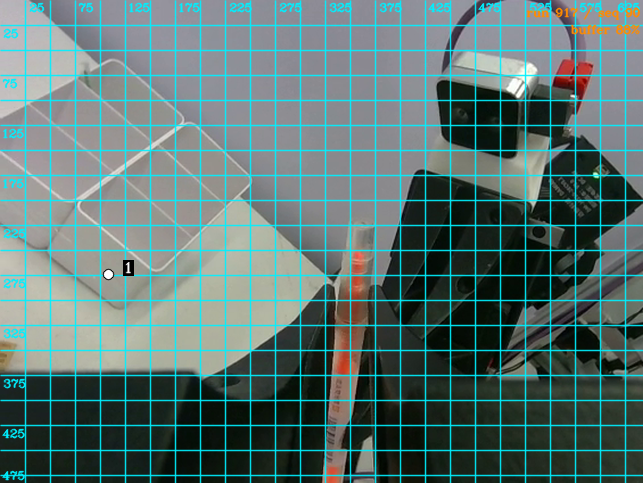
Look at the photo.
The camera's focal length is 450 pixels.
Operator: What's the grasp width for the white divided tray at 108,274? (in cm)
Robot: 9.3
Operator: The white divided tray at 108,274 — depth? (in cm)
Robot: 41.7
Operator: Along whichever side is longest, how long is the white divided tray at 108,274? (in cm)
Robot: 19.6
